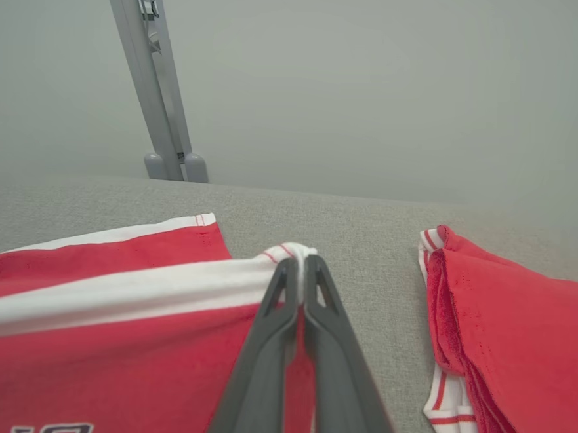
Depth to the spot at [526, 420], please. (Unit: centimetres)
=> 14.1 centimeters
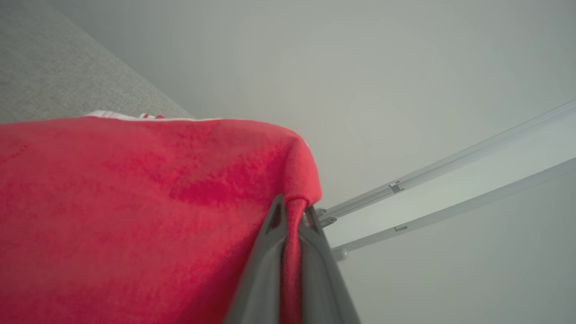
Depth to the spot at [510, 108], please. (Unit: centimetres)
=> 50.9 centimeters
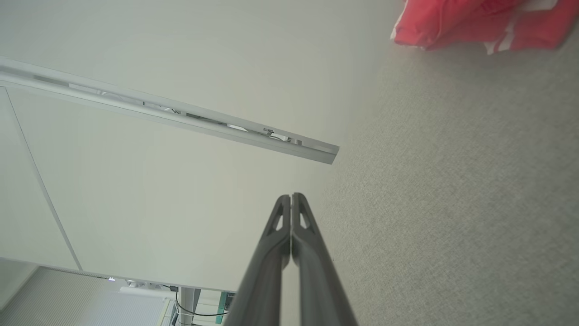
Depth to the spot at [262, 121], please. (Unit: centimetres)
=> 66.4 centimeters
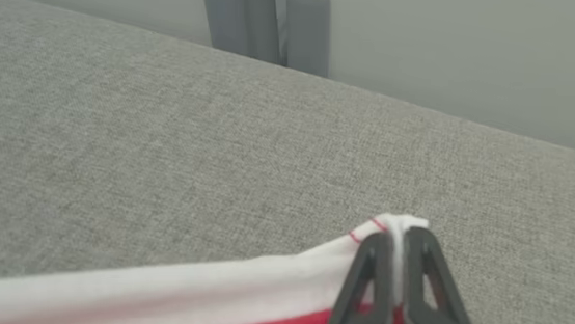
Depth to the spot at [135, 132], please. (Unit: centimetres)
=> 16.7 centimeters
